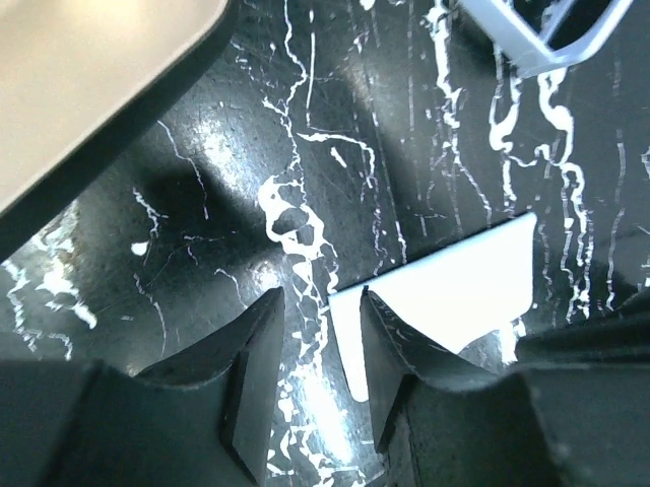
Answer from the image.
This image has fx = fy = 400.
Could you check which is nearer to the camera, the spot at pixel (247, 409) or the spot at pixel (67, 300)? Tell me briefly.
The spot at pixel (247, 409), I think.

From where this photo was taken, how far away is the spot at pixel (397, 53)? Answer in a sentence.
The camera is 0.176 m from the spot at pixel (397, 53).

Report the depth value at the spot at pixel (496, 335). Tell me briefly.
About 0.261 m.

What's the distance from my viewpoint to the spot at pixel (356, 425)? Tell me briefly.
Roughly 0.231 m from the viewpoint.

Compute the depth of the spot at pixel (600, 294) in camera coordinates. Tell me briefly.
Around 0.303 m.

